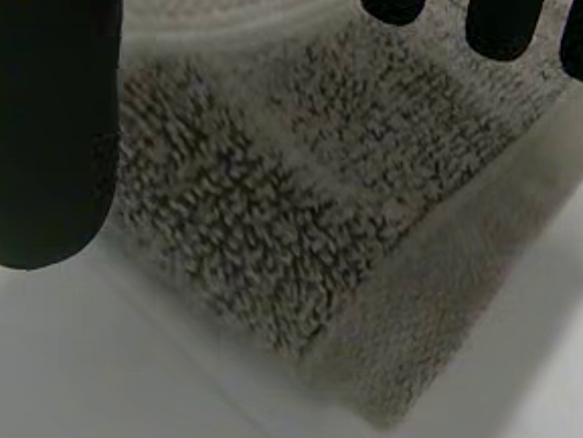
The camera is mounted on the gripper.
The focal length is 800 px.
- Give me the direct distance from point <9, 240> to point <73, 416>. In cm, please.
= 4.5
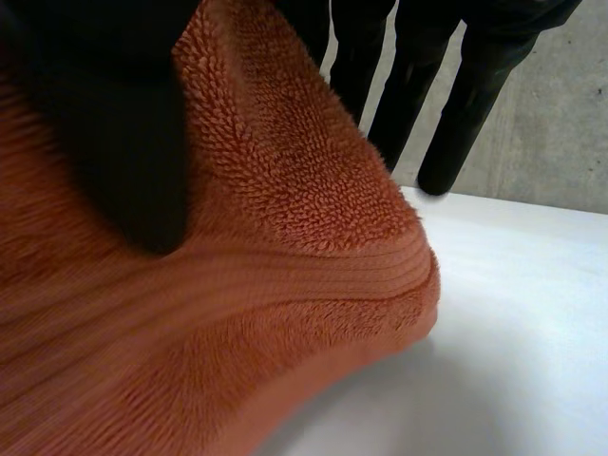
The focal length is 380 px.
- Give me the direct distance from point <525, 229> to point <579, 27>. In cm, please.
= 28.0
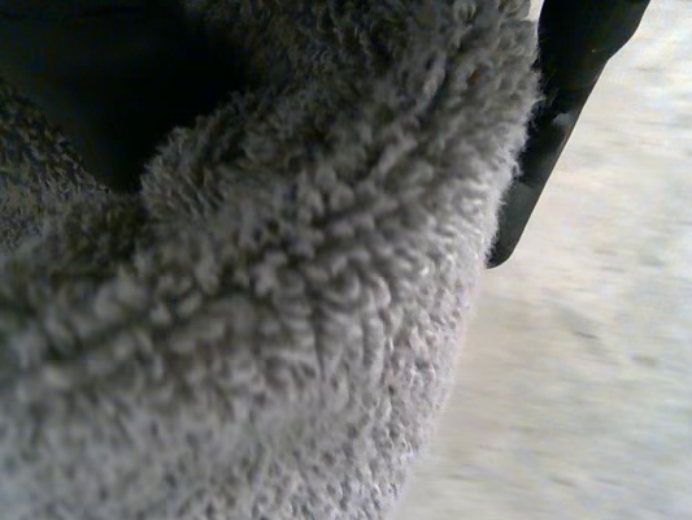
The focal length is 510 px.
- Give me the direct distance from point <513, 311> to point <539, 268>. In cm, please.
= 5.9
